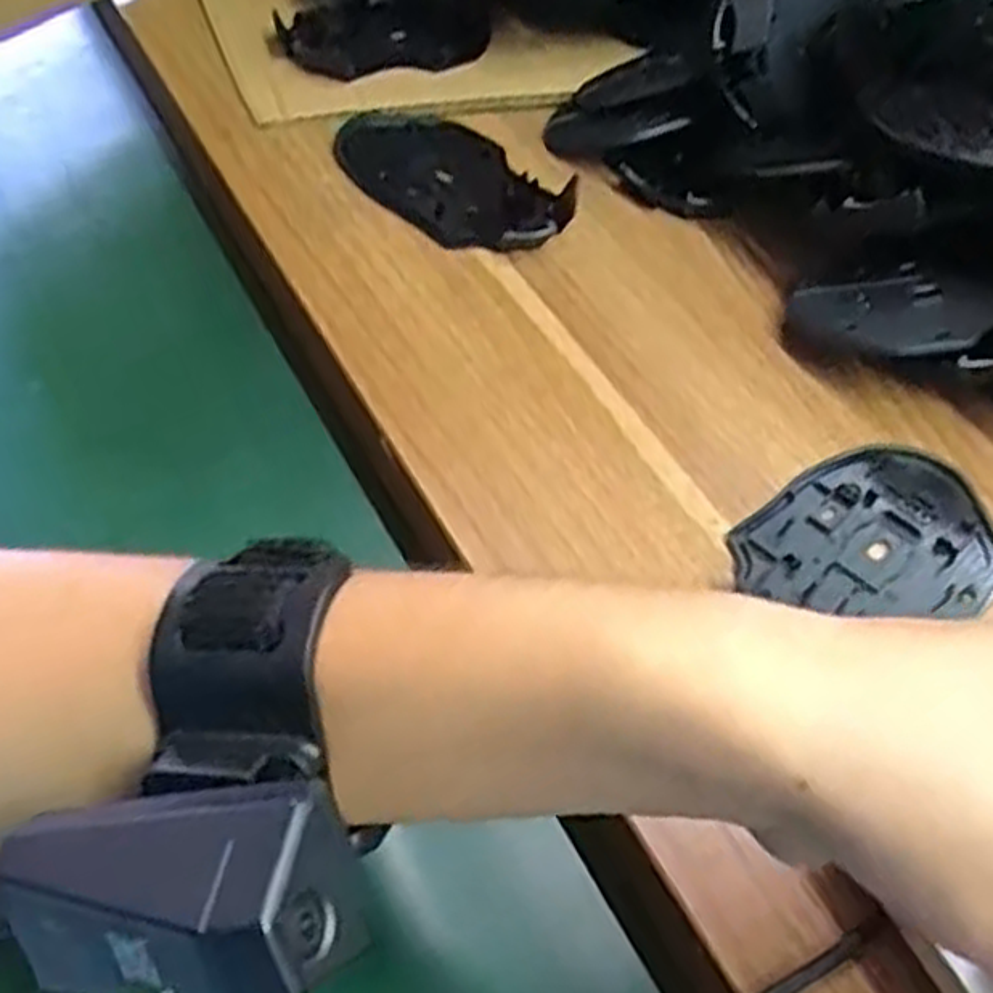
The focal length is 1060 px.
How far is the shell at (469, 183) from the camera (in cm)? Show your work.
Endpoints: (337, 131), (560, 232)
Physical span ≈ 11.2 cm
Apparent span = √((560 - 337)² + (232 - 131)²) = 245 px
Depth = focal length × physical span / apparent span = 1060 × 11.2 / 245 = 48.5 cm
